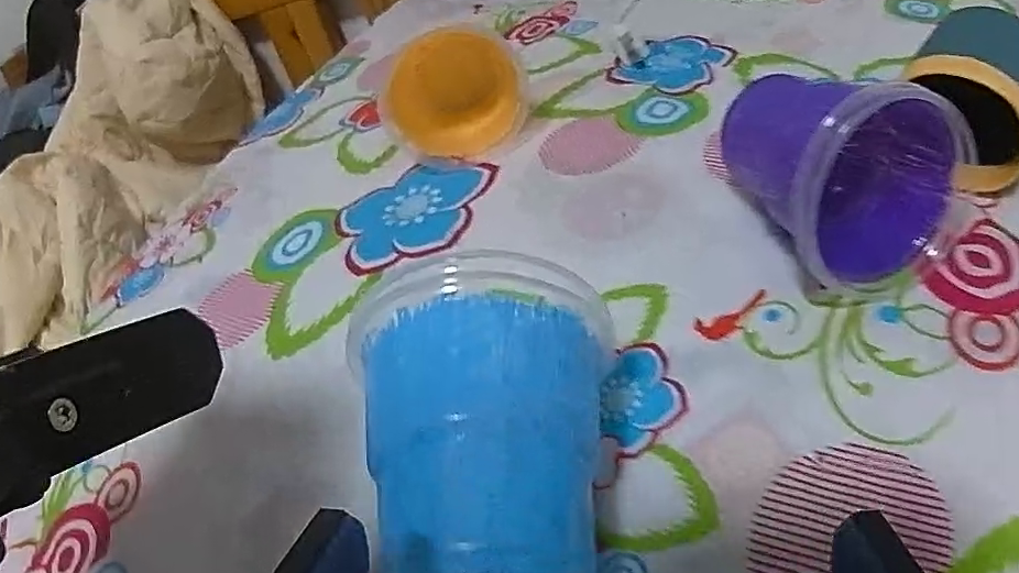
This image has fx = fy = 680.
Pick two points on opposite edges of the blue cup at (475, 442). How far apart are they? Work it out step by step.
Actual size ≈ 5.8 cm
Opposite edges: (365, 456), (601, 428)
Size in the image = √((601 - 365)² + (456 - 428)²) = 238 px
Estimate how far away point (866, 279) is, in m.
0.225
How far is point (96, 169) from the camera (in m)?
0.548
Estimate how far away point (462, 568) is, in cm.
13.3
